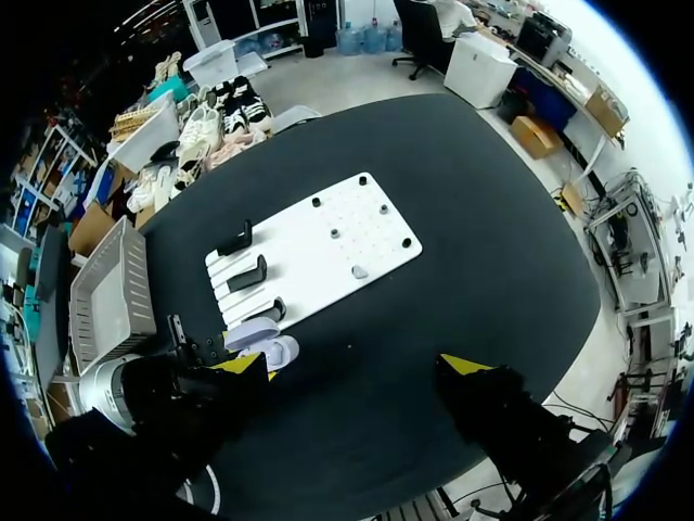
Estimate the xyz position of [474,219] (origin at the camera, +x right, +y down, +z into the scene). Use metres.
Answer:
(0.203, -0.087, 0.333)

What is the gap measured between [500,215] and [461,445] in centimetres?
38.8

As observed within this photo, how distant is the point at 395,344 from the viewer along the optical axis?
0.288 m

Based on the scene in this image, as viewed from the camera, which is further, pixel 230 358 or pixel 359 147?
pixel 359 147

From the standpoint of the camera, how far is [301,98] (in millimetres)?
1539

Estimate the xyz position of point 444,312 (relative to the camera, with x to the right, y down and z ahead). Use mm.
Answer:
(128, 55, 297)

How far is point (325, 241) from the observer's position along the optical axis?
0.316m

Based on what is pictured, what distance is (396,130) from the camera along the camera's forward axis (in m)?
0.386

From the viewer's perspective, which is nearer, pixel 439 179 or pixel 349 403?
pixel 349 403

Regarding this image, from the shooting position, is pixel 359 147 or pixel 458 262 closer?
pixel 458 262

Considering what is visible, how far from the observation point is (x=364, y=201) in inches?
13.06

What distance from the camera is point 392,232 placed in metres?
0.319

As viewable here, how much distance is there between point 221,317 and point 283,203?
20.2cm

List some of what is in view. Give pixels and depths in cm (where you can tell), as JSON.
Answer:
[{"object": "small grey earbud", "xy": [358, 271], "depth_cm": 27.2}, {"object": "case", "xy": [265, 350]}]

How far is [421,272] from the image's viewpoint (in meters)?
0.311

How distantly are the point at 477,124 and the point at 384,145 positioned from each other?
274mm

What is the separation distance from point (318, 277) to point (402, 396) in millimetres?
199

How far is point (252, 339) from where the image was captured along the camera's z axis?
15.5 cm
